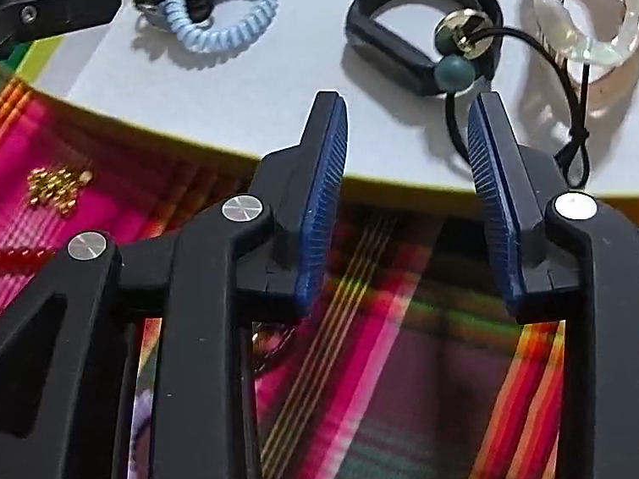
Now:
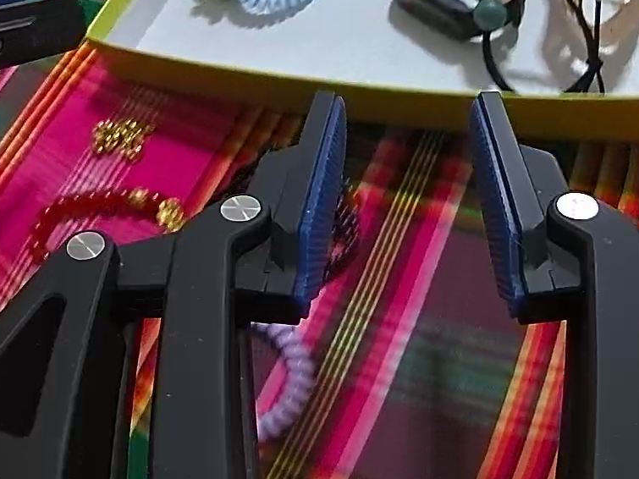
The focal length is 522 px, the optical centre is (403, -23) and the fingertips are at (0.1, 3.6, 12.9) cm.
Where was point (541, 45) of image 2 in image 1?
[517, 103]
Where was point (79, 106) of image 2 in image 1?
[18, 146]
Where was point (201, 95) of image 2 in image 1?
[135, 146]
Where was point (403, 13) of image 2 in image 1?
[358, 60]
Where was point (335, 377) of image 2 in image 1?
[272, 474]
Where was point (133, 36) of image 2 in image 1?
[70, 72]
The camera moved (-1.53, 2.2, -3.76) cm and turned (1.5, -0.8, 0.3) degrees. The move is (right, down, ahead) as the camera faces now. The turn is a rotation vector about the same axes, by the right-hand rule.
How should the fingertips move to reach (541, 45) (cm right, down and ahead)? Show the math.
In image 1: (517, 103)
Lens distortion: small
Without the rotation = (517, 103) rotated by (-1.5, 0.8, -0.3) degrees = (526, 117)
Parallax in y = 117 - 45 = 72 px
Pixels from centre = 117 - (-23) = 140 px
Depth = (focal length * move down - pixels from centre * move ahead) / parallax = (522 * 2.2 - 140 * (-3.76)) / 72 = (1148.4 - (-526.4)) / 72 = 1674.8 / 72 = 23.3 cm
Right of the camera ≈ 6.3 cm
Down from the camera ≈ 3.1 cm
From the fingertips = (right, down, depth) - fingertips = (6.3, 3.1, 23.3) - (0.1, 3.6, 12.9) = (6.2, -0.5, 10.4) cm
Would the fingertips close on that exact spot? no
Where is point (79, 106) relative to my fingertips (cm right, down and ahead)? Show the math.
In image 1: (18, 146)
Lens distortion: too large to triangulate
Depth by eye ≈ 23.7 cm
Right of the camera ≈ -17.5 cm
Down from the camera ≈ 7.0 cm
From the fingertips = (right, down, depth) - fingertips = (-17.5, 7.0, 23.7) - (0.1, 3.6, 12.9) = (-17.6, 3.4, 10.8) cm
Would the fingertips close on that exact spot? no
